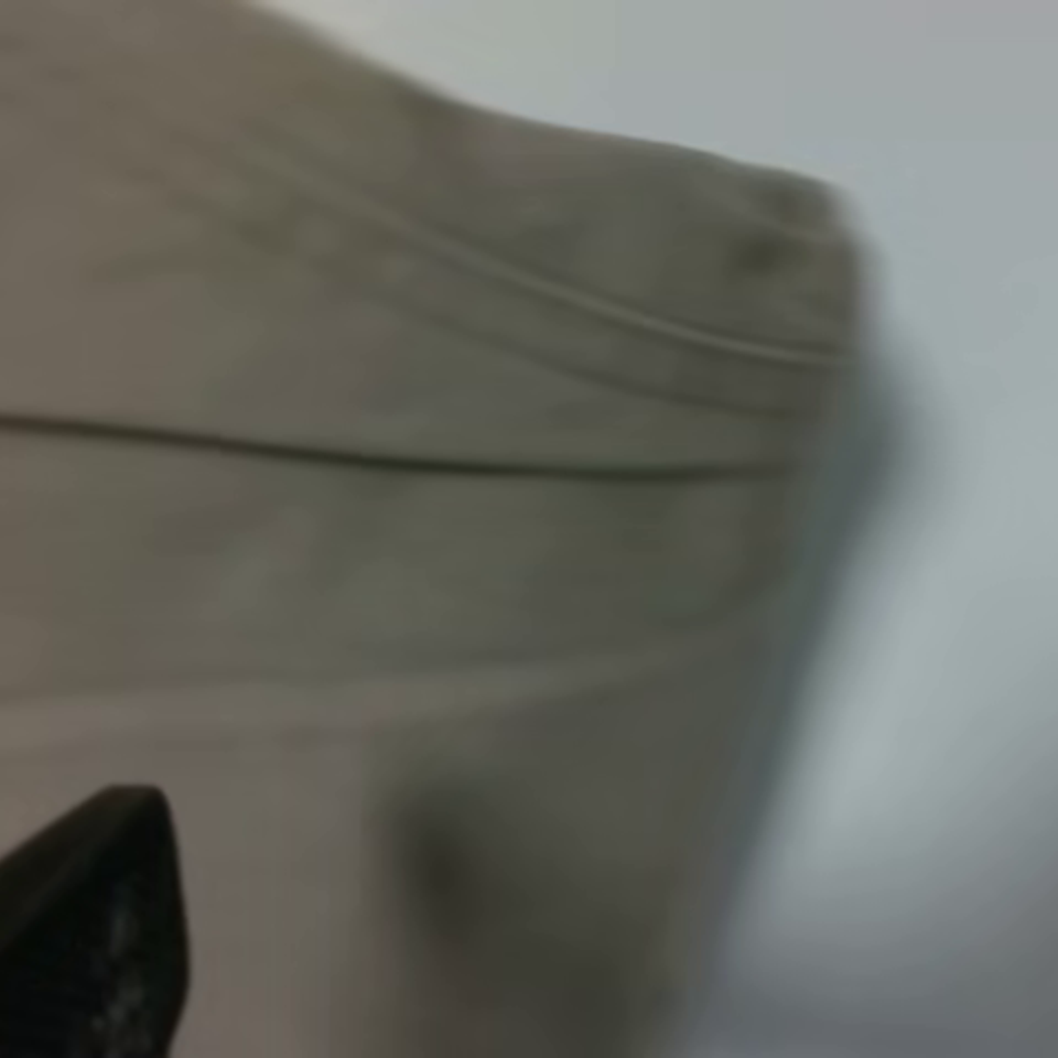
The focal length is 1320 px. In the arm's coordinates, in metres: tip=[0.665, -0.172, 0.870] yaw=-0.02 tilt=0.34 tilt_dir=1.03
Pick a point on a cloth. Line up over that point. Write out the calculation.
Cloth: at (333, 505)
Going straight down, the gripper lands at: (540, 637)
Gap right in the image ≈ -0.037 m
Gap up in the image ≈ 0.025 m
Image right, in the arm's axes = (cos(yaw), sin(yaw)) = (cos(-0.02), sin(-0.02)) = (1.000, -0.020)
Image up, in the arm's axes = (-sin(yaw), cos(yaw)) = (0.020, 1.000)
Move = gap right × image right + gap up × image up = -0.037 × (1.000, -0.020) + 0.025 × (0.020, 1.000) = (-0.036, 0.026) m
Goal = tip + move = (0.665, -0.172) + (-0.036, 0.026) = (0.629, -0.146) m
Length of the move = √((-0.036)² + 0.026²) = 0.044 m
Lined up already (within 0.02 m)? 0.044 ≥ 0.02, so no
